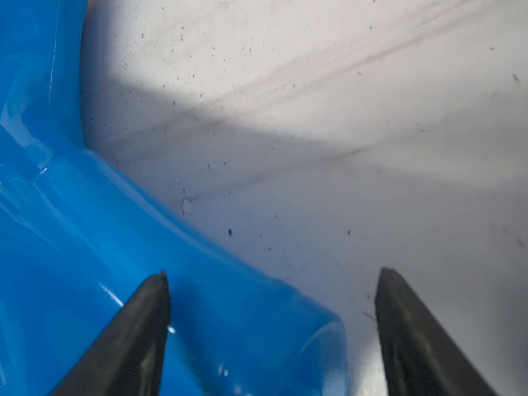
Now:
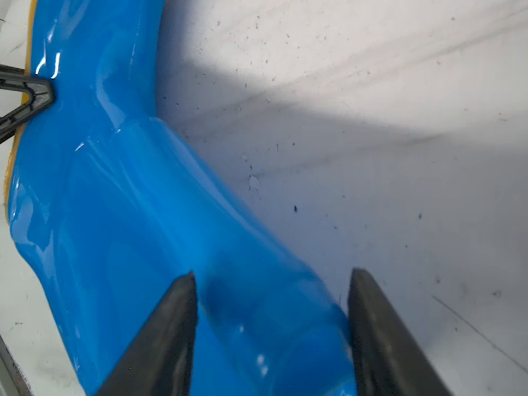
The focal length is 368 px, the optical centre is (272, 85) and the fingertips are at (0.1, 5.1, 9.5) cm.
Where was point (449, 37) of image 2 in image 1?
[368, 47]
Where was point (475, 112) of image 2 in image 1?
[395, 124]
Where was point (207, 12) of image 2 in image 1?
[130, 24]
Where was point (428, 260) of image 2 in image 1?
[359, 276]
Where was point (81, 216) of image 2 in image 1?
[4, 260]
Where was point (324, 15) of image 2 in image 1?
[248, 25]
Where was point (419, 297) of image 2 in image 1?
[351, 314]
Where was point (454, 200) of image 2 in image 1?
[380, 213]
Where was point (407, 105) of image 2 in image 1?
[332, 118]
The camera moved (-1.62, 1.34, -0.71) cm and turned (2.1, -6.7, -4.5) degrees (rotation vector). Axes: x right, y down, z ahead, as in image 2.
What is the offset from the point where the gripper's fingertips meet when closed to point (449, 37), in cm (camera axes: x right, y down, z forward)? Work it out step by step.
Match in image 1: (368, 47)
Lens distortion: small
With the camera's turn undone = (368, 47) rotated by (-2.1, 6.7, 4.5) degrees = (418, 69)
Disparity in y = 69 - 37 = 32 px
Pixels from centre = 69 - 85 = -16 px
Depth = (focal length * move down - pixels from centre * move ahead) / disparity = (368 * 1.34 - (-16) * (-0.71)) / 32 = (493.12 - 11.36) / 32 = 481.76 / 32 = 15.1 cm
Right of the camera: about 7.3 cm
Down from the camera: about -1.8 cm
Offset = (right, down, depth) - fingertips = (7.3, -1.8, 15.1) - (0.1, 5.1, 9.5) = (7.2, -6.9, 5.6) cm
Would closing now pinch that exact spot? no
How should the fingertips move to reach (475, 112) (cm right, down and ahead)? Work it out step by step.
Match in image 1: (395, 124)
Lens distortion: small
With the camera's turn undone = (395, 124) rotated by (-2.1, 6.7, 4.5) degrees = (442, 152)
Disparity in y = 152 - 112 = 40 px
Pixels from centre = 152 - 85 = 67 px
Depth = (focal length * move down - pixels from centre * move ahead) / disparity = (368 * 1.34 - 67 * (-0.71)) / 40 = (493.12 - (-47.57)) / 40 = 540.69 / 40 = 13.5 cm
Right of the camera = (x - centre x) * depth / focal length = (475 - 272) * 13.5 / 368 = 7.4 cm
Down from the camera = (y - centre y) * depth / focal length = (112 - 85) * 13.5 / 368 = 1.0 cm
Offset = (right, down, depth) - fingertips = (7.4, 1.0, 13.5) - (0.1, 5.1, 9.5) = (7.3, -4.1, 4.0) cm
Would closing now pinch that exact spot? no
